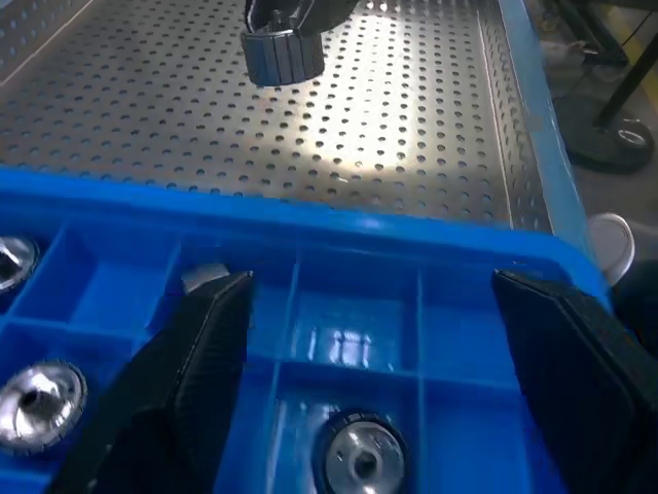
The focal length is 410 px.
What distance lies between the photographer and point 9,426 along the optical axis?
0.148m

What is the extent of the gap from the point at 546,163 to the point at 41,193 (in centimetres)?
30.2

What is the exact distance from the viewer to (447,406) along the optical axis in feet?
0.562

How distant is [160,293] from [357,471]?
0.105 metres

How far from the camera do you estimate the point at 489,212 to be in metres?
0.269

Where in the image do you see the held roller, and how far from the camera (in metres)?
(283, 54), 0.167 metres

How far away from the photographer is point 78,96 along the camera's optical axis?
317mm

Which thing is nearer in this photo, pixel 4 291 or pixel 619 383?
pixel 619 383

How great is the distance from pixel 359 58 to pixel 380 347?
290 millimetres

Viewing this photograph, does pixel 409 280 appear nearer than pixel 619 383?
No

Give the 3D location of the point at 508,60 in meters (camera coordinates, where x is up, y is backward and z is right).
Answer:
(0.160, -0.332, 0.150)

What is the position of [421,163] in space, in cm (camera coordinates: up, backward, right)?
(6.4, -29.4, 6.7)

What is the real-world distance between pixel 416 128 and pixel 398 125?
1.5 centimetres

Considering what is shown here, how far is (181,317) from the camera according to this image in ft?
0.246

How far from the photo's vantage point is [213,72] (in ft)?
1.127

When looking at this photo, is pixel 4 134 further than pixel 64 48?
No

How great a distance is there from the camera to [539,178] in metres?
0.254

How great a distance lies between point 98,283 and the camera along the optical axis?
20.1cm
